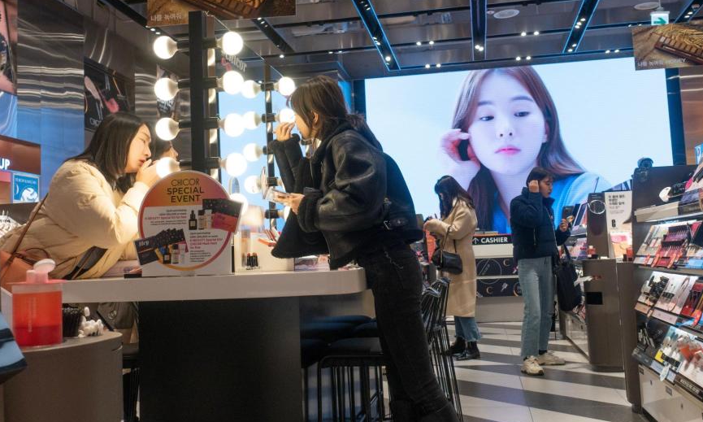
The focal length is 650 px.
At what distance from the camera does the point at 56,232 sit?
241 cm

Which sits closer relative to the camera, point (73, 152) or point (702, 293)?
point (702, 293)

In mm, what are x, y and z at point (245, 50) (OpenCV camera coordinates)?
(-514, -779, 3154)

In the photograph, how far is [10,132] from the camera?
229 inches

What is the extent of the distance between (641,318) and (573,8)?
6.19 m

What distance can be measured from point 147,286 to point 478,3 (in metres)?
6.31

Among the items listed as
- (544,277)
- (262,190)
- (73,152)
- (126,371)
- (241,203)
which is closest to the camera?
(241,203)

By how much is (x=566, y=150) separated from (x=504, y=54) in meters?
1.80

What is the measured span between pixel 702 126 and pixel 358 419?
9025mm

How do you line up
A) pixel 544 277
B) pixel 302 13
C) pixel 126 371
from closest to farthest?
pixel 126 371 → pixel 544 277 → pixel 302 13

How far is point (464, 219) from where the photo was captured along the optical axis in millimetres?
5642

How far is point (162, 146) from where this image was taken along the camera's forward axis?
3.04 m

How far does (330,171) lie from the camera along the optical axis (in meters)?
2.34

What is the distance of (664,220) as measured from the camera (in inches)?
144

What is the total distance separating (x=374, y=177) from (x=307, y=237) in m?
0.42

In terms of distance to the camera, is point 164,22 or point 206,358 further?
point 164,22

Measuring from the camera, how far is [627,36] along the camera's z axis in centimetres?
973

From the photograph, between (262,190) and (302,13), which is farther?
(302,13)

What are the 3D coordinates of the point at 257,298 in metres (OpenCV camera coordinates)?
(-0.34, 0.32, 2.34)

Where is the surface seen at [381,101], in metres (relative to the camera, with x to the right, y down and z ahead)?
(0.51, -1.86, 10.99)

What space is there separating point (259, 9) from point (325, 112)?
190 centimetres

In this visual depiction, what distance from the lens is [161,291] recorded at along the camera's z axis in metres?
2.18

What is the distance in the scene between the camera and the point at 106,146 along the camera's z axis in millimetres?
2665
